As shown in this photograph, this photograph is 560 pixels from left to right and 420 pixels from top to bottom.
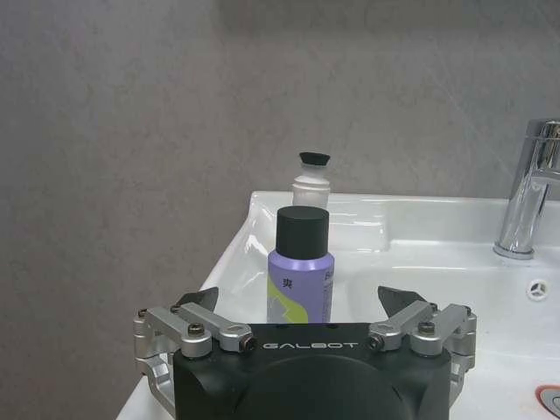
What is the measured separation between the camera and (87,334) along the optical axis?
2.214 ft

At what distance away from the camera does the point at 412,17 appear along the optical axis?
1.626 ft

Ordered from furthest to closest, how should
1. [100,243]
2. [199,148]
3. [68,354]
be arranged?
[68,354] → [100,243] → [199,148]

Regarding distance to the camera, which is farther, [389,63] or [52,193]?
[52,193]

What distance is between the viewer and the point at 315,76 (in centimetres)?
52.5

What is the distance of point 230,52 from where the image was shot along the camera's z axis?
1.724ft

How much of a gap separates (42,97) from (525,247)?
785mm

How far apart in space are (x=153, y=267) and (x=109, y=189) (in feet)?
0.52

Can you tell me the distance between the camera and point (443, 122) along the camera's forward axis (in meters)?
0.53

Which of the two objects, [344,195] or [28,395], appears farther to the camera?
[28,395]

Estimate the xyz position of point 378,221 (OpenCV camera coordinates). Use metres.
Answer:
(0.150, 0.012, 0.531)

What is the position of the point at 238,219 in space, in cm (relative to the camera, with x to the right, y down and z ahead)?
(-7.3, 0.9, 59.1)

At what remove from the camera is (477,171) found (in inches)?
21.40

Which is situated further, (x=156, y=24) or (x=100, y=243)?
(x=100, y=243)

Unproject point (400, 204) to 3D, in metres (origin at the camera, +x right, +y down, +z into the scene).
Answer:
(0.187, -0.015, 0.539)

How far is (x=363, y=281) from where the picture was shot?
16.62 inches

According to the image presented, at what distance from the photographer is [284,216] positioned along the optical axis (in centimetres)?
21.6

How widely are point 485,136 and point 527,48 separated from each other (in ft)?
0.43

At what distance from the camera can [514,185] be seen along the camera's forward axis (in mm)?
480

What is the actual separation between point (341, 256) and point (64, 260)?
1.683 ft

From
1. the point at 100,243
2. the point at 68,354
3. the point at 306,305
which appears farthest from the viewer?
the point at 68,354

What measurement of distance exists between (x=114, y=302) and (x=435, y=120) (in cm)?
64.9

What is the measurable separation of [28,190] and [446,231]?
0.71 metres
